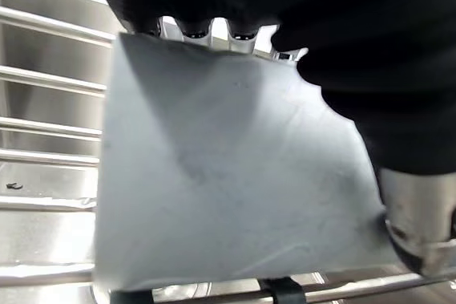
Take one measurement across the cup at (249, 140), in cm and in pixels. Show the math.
Actual span ≈ 7.7 cm
Edge pixels: (246, 278), (251, 55)
Span in the image = √((251 − 246)² + (278 − 55)²) = 223 px
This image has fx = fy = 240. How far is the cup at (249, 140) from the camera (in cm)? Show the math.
Depth = focal length × actual span ÷ span in the image = 240 × 7.7 ÷ 223 = 8.3 cm
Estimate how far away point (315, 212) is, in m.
0.081
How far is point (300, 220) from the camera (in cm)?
7.9
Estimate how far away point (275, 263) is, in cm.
7.5
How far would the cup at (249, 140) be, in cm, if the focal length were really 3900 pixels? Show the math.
Depth = focal length × actual span ÷ span in the image = 3900 × 7.7 ÷ 223 = 134.7 cm
